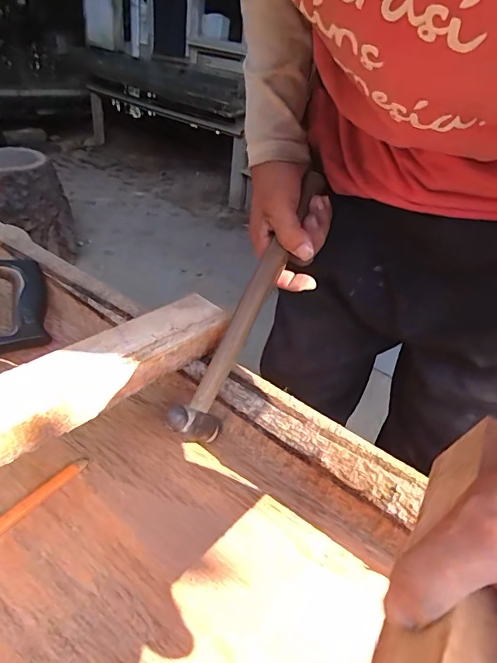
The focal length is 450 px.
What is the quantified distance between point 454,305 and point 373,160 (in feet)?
0.55

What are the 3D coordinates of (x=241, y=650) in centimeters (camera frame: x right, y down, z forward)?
(-0.5, 21.2, 31.1)

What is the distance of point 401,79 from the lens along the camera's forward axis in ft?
0.84

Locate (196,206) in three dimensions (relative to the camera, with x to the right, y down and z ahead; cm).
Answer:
(-25.6, -61.6, 221.1)

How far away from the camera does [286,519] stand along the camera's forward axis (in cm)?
39.0

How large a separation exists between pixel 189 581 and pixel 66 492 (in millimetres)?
129

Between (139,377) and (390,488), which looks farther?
(139,377)

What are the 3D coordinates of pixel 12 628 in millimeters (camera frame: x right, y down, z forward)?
(-157, 197, 309)

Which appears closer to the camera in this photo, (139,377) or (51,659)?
(51,659)

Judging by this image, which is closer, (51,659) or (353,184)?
(51,659)

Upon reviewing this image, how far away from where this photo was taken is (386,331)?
50.4cm

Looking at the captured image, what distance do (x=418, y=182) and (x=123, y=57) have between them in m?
2.45

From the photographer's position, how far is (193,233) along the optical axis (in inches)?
78.58

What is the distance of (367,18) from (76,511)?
0.40 metres

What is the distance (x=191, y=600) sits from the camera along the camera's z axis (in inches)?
13.09

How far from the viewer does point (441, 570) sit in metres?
0.19

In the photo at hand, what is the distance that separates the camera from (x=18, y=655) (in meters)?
0.30

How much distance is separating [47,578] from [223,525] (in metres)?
0.13

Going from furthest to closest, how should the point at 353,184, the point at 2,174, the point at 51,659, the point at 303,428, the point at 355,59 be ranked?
the point at 2,174, the point at 353,184, the point at 303,428, the point at 51,659, the point at 355,59

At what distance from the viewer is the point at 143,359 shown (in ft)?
1.31

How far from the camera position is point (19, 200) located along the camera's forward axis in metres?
1.44

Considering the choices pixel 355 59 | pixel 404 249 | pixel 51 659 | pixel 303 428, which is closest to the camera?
pixel 355 59

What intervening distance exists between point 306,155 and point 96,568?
416 mm
